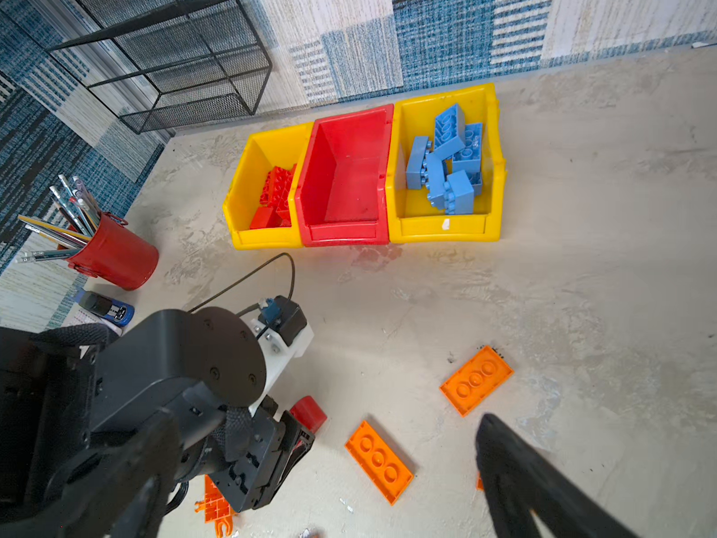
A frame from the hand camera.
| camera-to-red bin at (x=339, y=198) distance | 47.7 centimeters. |
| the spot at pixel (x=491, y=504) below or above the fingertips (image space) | Below. |
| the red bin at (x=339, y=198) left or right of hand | Right. |
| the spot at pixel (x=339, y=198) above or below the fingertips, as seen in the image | Above. |
